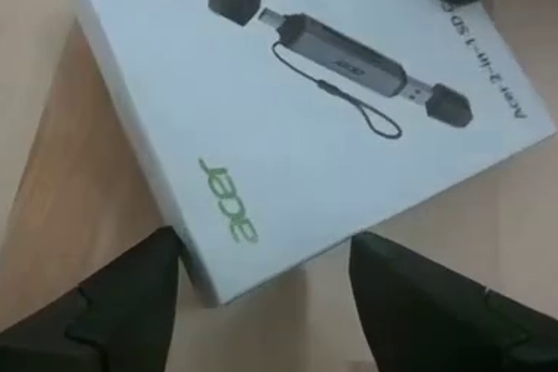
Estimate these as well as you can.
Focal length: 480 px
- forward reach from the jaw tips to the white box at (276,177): 0.007m.
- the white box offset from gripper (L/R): 0.002m to the right.
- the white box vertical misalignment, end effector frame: 0.013m up.
